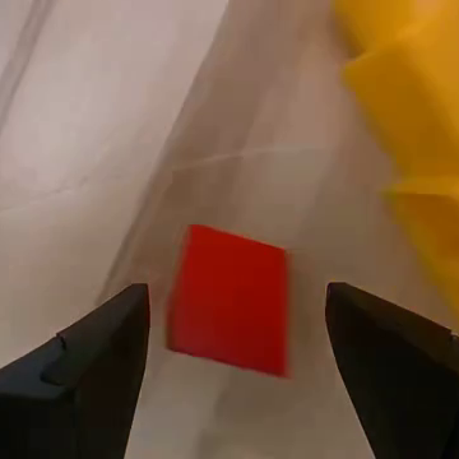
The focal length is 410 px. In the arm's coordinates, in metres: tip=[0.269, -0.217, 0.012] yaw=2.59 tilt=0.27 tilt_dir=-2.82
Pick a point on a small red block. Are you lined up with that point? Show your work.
Small red block: pixel (230, 301)
Where the gripper would land: (234, 305)
Offset right in the picture ≈ -0.001 m
Offset up in the picture ≈ 0.001 m
Picture right, in the arm's axes = (cos(yaw), sin(yaw)) = (cos(2.59), sin(2.59)) = (-0.852, 0.524)
Picture up, in the arm's axes = (-sin(yaw), cos(yaw)) = (-0.524, -0.852)
Move = offset right · picture right + offset up · picture up = -0.001 · (-0.852, 0.524) + 0.001 · (-0.524, -0.852) = (0.000, -0.001) m
New position = tip + move = (0.269, -0.217) + (0.000, -0.001) = (0.269, -0.218) m
Length of the move = √(0.000² + (-0.001)²) = 0.001 m
Lined up (within 0.02 m)? 0.001 < 0.02, so yes
